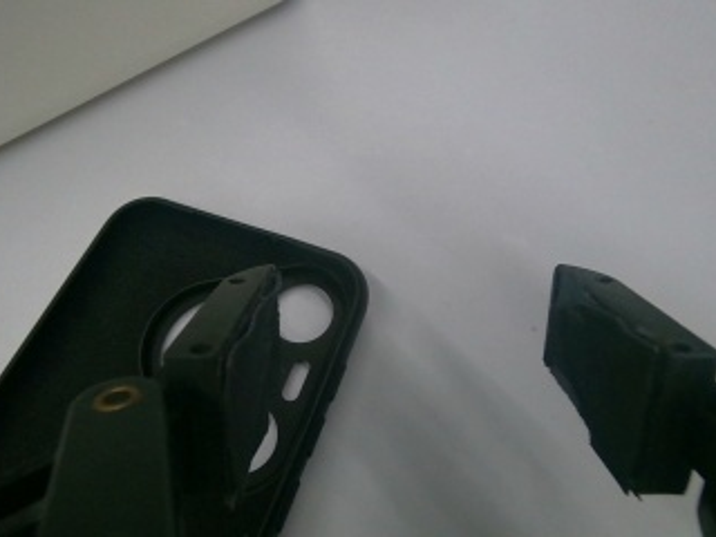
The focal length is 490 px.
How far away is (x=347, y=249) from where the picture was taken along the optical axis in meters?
0.147

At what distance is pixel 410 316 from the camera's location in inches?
5.40

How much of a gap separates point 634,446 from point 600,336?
1.8cm

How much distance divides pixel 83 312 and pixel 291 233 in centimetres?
6.3

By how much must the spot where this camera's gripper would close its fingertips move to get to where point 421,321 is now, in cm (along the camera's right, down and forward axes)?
(0.6, 0.8, 2.5)

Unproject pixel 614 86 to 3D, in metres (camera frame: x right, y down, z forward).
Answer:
(0.094, -0.067, 0.174)

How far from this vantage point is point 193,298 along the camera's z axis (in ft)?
0.462

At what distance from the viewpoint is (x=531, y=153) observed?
0.530 feet

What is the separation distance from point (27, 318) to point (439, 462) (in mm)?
122

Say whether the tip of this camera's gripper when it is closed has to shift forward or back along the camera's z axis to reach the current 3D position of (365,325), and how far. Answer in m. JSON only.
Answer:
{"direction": "forward", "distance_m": 0.024}

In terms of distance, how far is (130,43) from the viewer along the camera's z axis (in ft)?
0.538

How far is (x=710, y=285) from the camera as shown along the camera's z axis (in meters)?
0.138

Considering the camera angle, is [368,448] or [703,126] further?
[703,126]

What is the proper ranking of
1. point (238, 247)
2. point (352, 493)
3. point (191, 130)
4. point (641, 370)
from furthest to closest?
point (191, 130), point (238, 247), point (352, 493), point (641, 370)

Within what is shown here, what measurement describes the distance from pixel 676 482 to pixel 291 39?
0.186 metres

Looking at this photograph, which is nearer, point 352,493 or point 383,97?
point 352,493

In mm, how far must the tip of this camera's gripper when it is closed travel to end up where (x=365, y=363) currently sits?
29

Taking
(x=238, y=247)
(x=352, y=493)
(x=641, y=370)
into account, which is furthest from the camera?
(x=238, y=247)

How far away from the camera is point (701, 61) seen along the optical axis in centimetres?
17.8

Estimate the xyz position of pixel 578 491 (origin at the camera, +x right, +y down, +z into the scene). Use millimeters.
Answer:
(53, 54, 116)

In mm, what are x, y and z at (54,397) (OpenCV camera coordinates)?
(-78, 33, 127)

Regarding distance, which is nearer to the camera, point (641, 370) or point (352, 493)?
point (641, 370)

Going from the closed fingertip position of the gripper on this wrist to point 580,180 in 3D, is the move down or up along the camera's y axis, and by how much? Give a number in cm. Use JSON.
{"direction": "up", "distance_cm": 3.5}

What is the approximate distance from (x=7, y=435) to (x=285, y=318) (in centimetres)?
7.5

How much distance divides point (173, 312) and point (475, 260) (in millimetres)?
89

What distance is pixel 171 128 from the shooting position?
17.2 cm

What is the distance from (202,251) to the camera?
14.8cm
